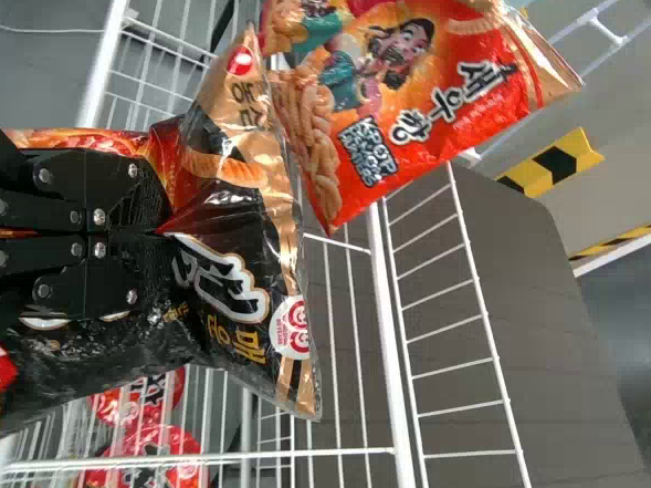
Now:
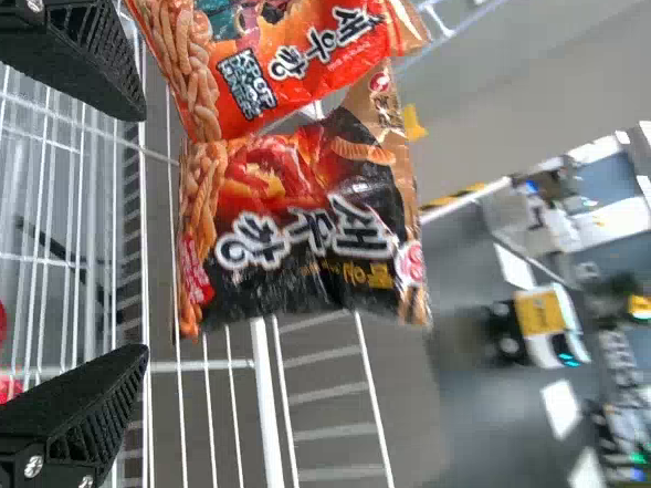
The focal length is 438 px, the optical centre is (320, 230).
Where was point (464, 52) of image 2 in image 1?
[644, 62]
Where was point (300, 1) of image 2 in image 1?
[422, 63]
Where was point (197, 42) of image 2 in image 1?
[319, 114]
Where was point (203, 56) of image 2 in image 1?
[325, 127]
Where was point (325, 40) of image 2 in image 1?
[450, 98]
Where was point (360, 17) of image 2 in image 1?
[489, 69]
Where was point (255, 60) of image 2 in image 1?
[376, 126]
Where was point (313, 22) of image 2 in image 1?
[437, 82]
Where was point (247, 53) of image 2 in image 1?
[367, 120]
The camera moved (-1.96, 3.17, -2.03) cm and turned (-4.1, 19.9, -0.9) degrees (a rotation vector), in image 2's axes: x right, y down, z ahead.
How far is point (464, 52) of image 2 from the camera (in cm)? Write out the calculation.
Same point in image 1: (644, 62)
Lens distortion: small
Corrected for the turn = (644, 62) rotated by (4.1, -19.9, 0.9) degrees = (458, 60)
Parallax in y = 60 - 52 = 8 px, too small to triangulate
Depth ≈ 143.3 cm
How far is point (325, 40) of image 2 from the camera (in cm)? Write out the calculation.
Same point in image 1: (450, 98)
Lens distortion: small
Corrected for the turn = (450, 98) rotated by (4.1, -19.9, 0.9) degrees = (298, 70)
Parallax in y = 70 - 40 = 30 px
Pixels from centre = 70 - 230 = -160 px
Depth = (focal length * move down - pixels from centre * move ahead) / parallax = (438 * 3.17 - (-160) * (-2.03)) / 30 = (1388.46 - 324.8) / 30 = 1063.66 / 30 = 35.5 cm
